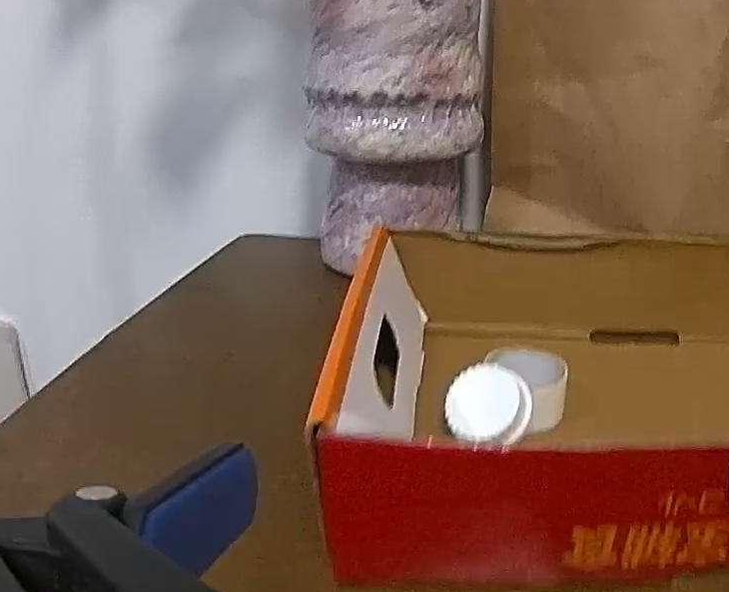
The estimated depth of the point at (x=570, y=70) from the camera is 0.509 m.
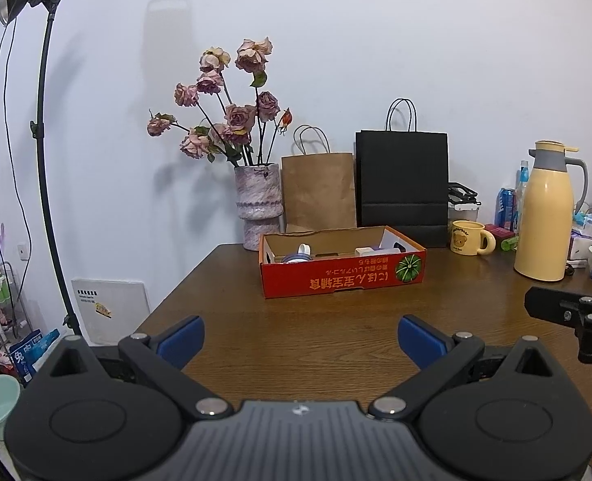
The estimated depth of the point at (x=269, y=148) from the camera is 0.886 m.
